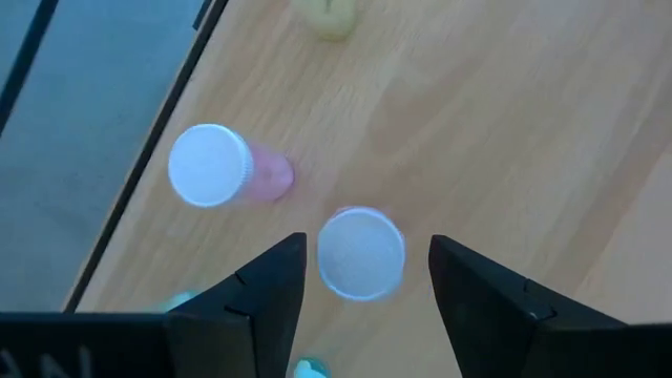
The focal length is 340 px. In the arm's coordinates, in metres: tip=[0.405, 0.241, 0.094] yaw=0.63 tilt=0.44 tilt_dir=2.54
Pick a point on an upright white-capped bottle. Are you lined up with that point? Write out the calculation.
Upright white-capped bottle: at (360, 252)
Going straight down, the gripper lands at: (370, 251)
Gap right in the image ≈ -0.002 m
Gap up in the image ≈ 0.002 m
Image right, in the arm's axes = (cos(yaw), sin(yaw)) = (cos(0.63), sin(0.63)) = (0.808, 0.589)
Image up, in the arm's axes = (-sin(yaw), cos(yaw)) = (-0.589, 0.808)
Move = gap right * image right + gap up * image up = -0.002 * (0.808, 0.589) + 0.002 * (-0.589, 0.808) = (-0.003, 0.000) m
Goal = tip + move = (0.405, 0.241) + (-0.003, 0.000) = (0.402, 0.241) m
Distance to move = sqrt((-0.003)^2 + 0.000^2) = 0.003 m
Lined up (within 0.02 m)? 0.003 < 0.02, so yes
